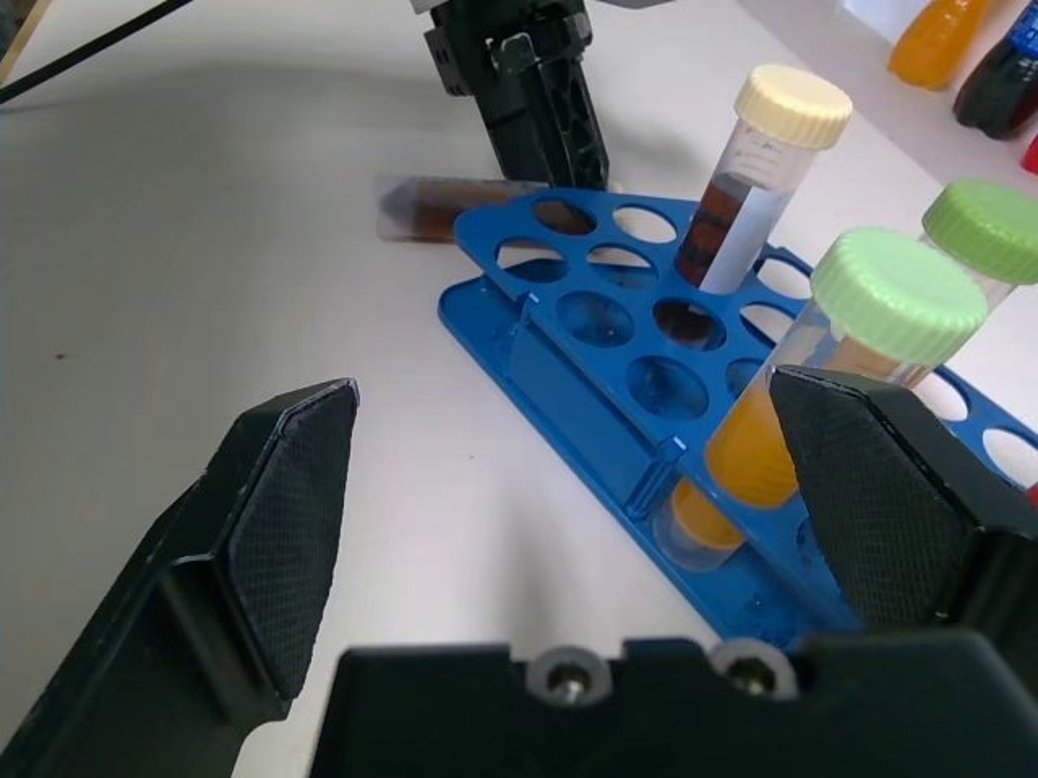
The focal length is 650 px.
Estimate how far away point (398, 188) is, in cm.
31.4
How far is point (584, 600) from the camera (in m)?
0.200
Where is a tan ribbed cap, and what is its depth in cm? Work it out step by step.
Location: (784, 101)
Opposite edges: (747, 82), (843, 130)
Size in pixels = sqrt((843 - 747)^2 + (130 - 82)^2) = 107 px
True size: about 3.1 cm
Distance from the camera = focal length * true size / size in pixels = 650 * 3.1 / 107 = 18.8 cm
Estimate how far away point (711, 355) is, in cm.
21.5
